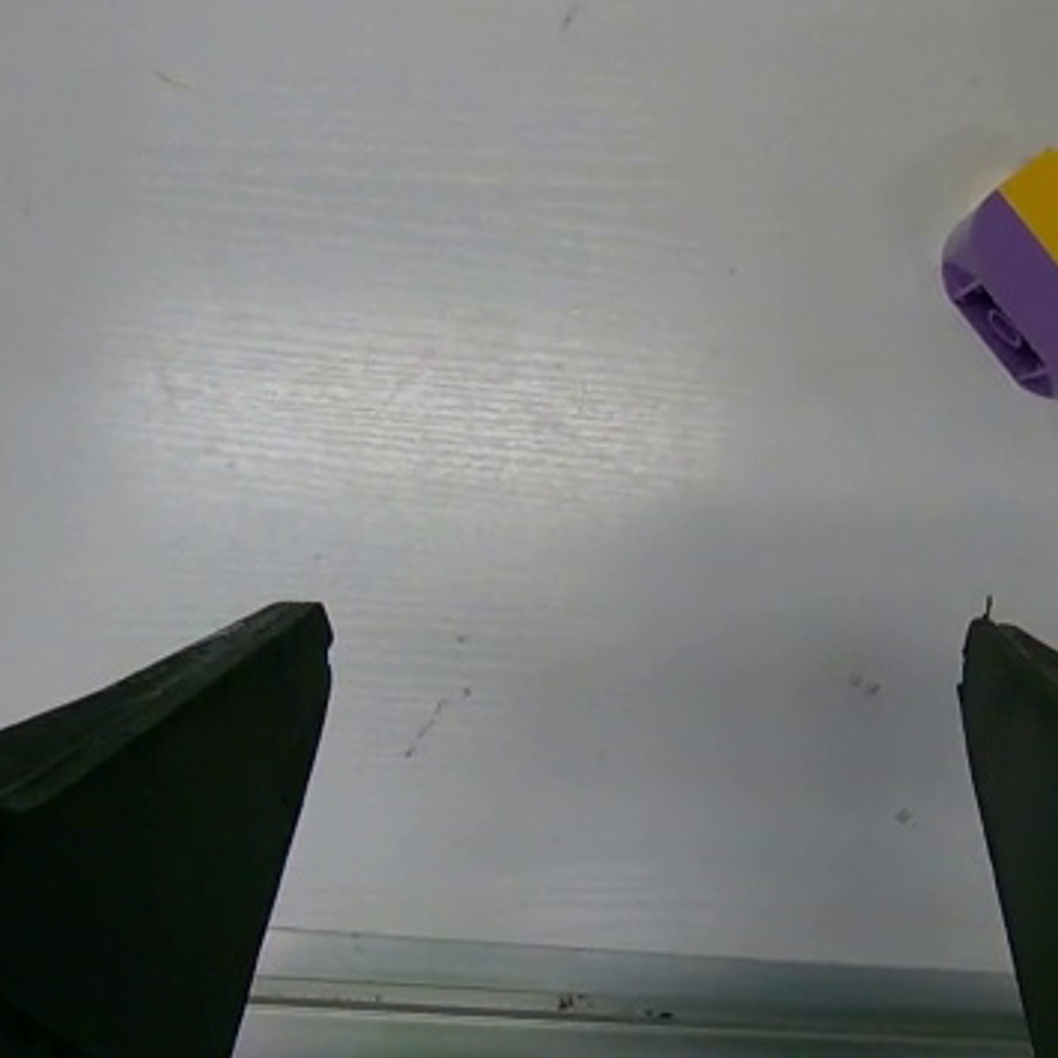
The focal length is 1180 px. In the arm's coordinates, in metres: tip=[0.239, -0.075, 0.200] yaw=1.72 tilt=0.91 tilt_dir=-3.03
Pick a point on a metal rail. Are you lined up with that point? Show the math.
Metal rail: at (627, 1053)
Spot straight below the gripper: (639, 584)
Error right in the image ≈ -0.003 m
Error up in the image ≈ -0.140 m
Image right, in the arm's axes = (cos(yaw), sin(yaw)) = (cos(1.72), sin(1.72)) = (-0.149, 0.989)
Image up, in the arm's axes = (-sin(yaw), cos(yaw)) = (-0.989, -0.149)
Move = error right × image right + error up × image up = -0.003 × (-0.149, 0.989) + (-0.140) × (-0.989, -0.149) = (0.139, 0.018) m
Target = tip + move = (0.239, -0.075) + (0.139, 0.018) = (0.378, -0.057) m
Distance to move = √(0.139² + 0.018²) = 0.140 m
Lined up (within 0.02 m)? 0.140 ≥ 0.02, so no
